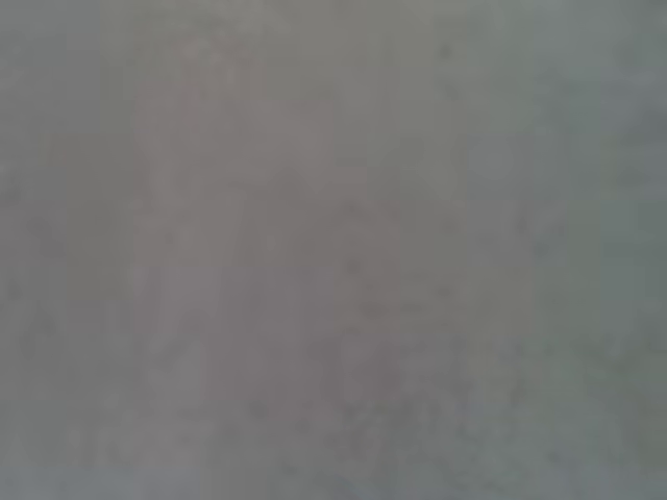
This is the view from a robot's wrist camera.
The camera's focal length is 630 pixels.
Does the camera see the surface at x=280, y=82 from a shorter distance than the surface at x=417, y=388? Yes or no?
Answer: no
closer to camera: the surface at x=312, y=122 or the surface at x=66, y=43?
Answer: the surface at x=312, y=122
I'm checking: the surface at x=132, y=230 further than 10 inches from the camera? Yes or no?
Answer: yes
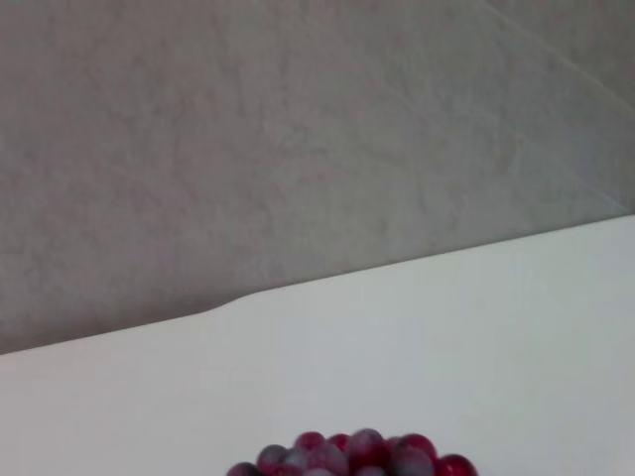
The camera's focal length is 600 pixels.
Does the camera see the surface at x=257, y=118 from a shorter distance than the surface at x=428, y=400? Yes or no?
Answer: no
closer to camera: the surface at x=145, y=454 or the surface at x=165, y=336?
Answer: the surface at x=145, y=454
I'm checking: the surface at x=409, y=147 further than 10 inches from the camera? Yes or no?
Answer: yes
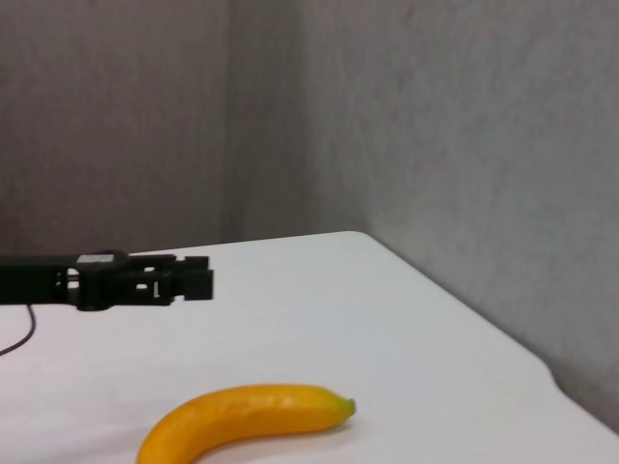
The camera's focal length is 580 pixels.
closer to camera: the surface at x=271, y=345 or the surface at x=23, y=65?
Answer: the surface at x=271, y=345
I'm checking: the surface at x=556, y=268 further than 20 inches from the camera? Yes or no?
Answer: yes
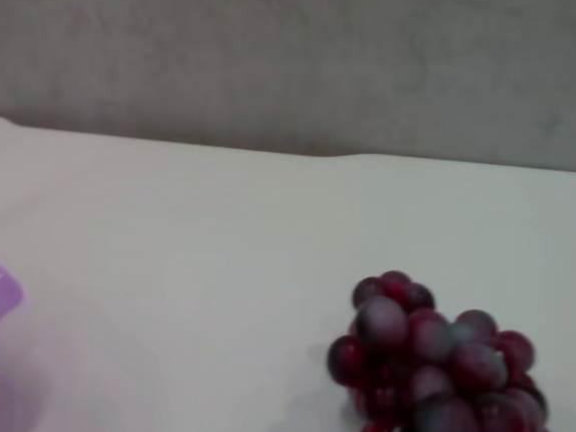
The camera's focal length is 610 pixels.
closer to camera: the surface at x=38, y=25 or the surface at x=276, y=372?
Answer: the surface at x=276, y=372
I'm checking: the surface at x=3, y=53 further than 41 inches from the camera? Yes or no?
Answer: no
